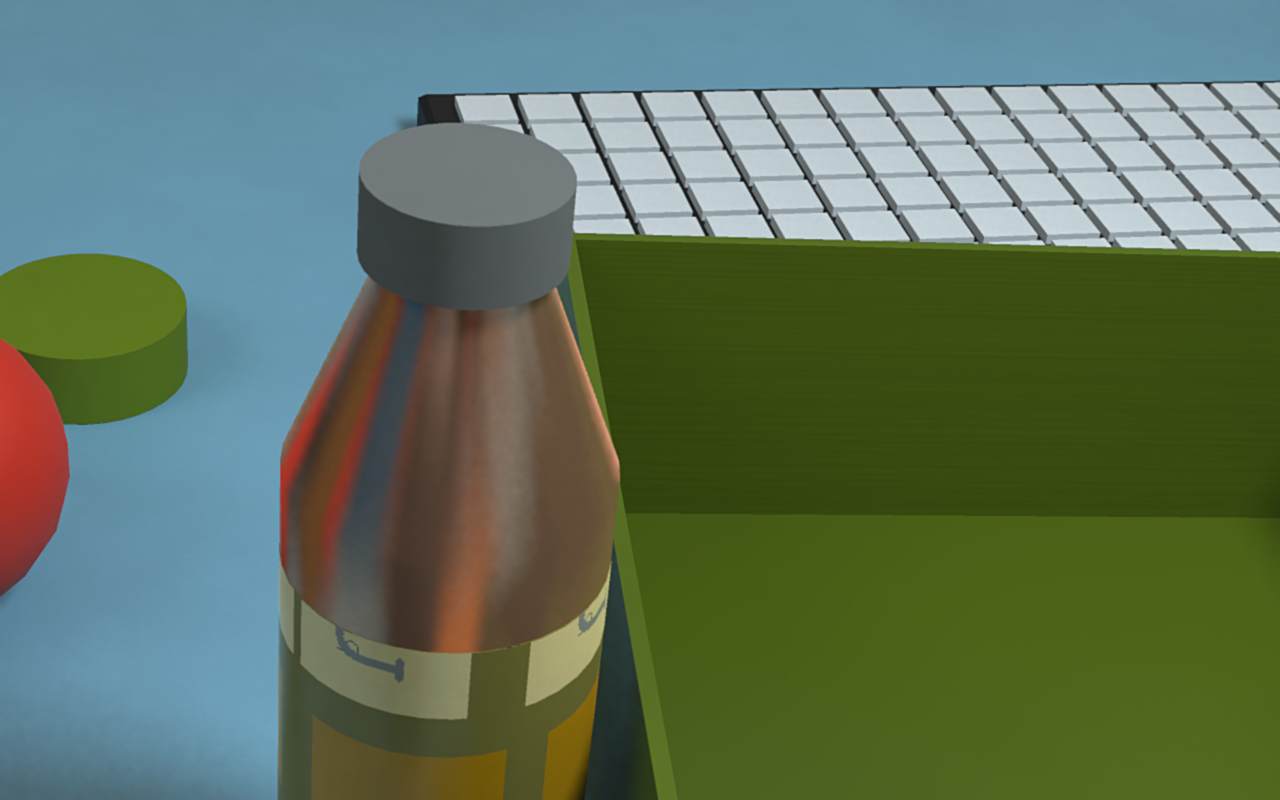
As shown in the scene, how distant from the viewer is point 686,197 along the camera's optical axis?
0.61 meters

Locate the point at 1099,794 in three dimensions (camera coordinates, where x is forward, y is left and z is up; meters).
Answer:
(0.438, -0.093, -0.080)

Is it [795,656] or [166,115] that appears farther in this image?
[166,115]

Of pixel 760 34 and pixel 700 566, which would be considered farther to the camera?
pixel 760 34

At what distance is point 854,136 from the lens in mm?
645

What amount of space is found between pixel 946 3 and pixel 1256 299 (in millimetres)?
316

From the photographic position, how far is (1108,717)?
0.46m

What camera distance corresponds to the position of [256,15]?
2.345 ft

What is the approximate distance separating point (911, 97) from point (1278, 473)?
201 mm

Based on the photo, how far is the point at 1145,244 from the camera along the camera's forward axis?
1.987 feet

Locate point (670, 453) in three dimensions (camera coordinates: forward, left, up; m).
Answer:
(0.493, -0.007, -0.012)

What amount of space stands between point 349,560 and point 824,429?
0.20 m

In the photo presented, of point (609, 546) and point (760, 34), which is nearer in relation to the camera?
point (609, 546)

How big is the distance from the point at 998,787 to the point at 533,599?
0.523 feet

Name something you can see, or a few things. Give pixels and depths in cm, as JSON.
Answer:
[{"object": "bottle", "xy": [447, 494], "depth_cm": 30.2}]

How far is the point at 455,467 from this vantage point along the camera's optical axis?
30.2cm

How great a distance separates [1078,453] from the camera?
50.7cm

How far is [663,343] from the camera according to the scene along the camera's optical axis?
18.75 inches
